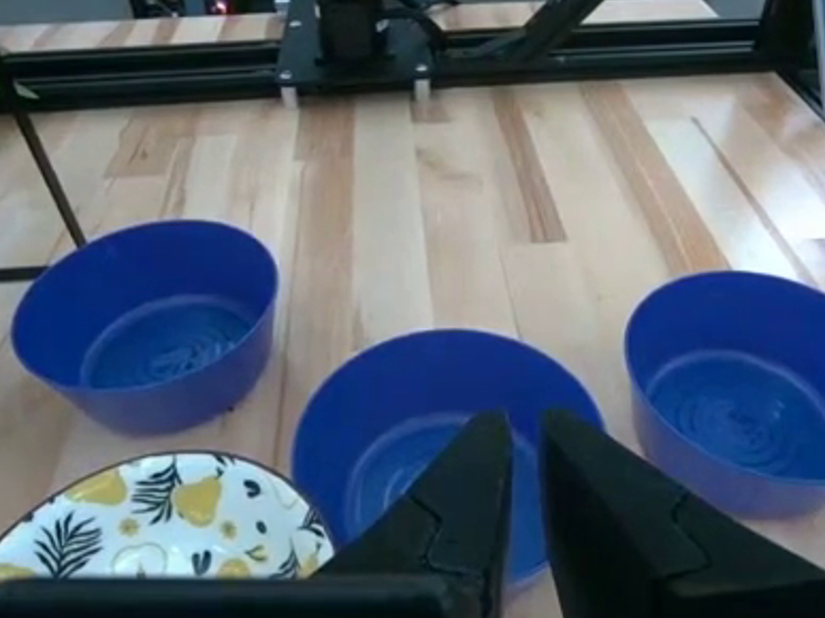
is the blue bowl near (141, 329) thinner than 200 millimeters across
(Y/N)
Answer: Y
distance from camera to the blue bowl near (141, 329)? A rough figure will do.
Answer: approximately 38 centimeters
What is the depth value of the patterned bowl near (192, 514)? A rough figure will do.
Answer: approximately 26 centimeters
